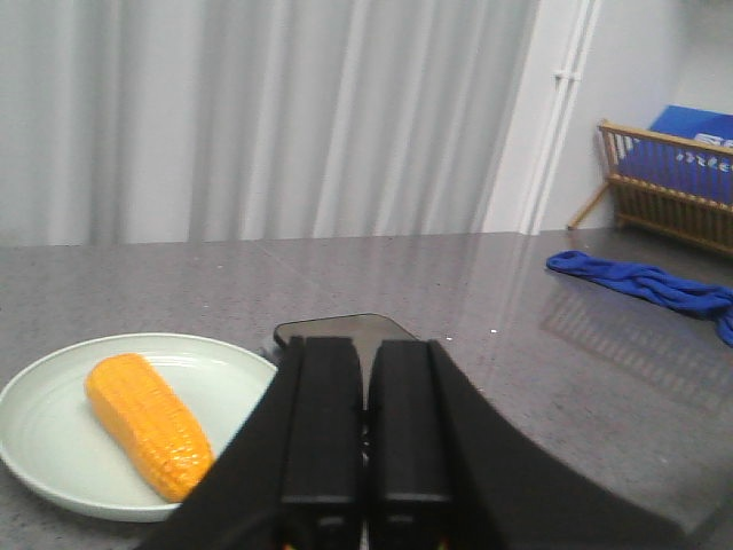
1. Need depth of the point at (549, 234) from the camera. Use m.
approximately 1.314 m
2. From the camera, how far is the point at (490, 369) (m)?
approximately 0.600 m
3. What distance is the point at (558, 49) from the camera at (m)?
approximately 1.129 m
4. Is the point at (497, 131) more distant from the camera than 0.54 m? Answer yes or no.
yes
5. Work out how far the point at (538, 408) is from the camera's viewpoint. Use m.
approximately 0.540 m
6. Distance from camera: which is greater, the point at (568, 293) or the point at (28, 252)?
the point at (568, 293)
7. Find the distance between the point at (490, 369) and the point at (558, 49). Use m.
approximately 0.787 m
